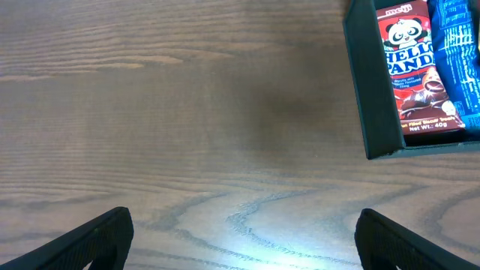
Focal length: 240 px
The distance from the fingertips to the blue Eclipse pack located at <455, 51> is 0.271m.
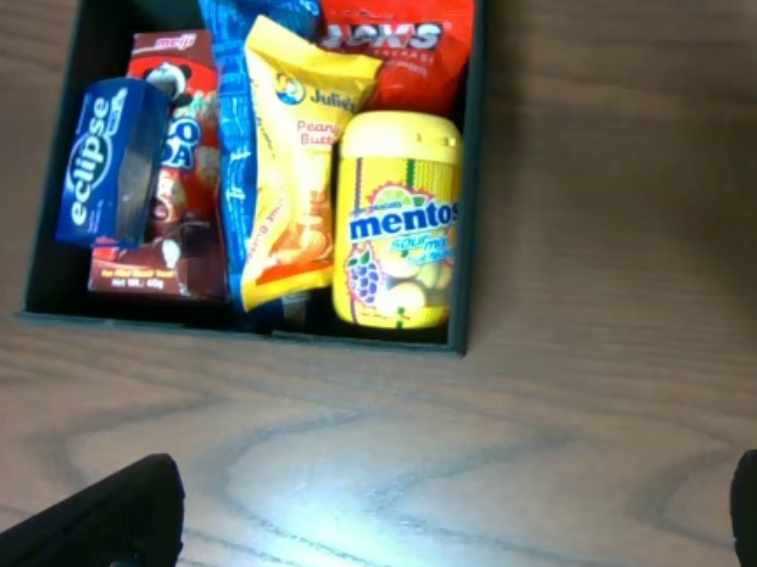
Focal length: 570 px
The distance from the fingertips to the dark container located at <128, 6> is 0.325m.
